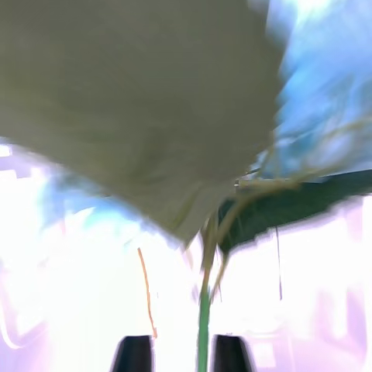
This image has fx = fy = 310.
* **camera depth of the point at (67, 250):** 28.5 centimetres
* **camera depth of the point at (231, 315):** 27.1 centimetres
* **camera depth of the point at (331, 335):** 26.2 centimetres
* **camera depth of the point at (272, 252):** 26.0 centimetres
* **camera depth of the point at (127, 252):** 27.7 centimetres
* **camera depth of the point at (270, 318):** 26.7 centimetres
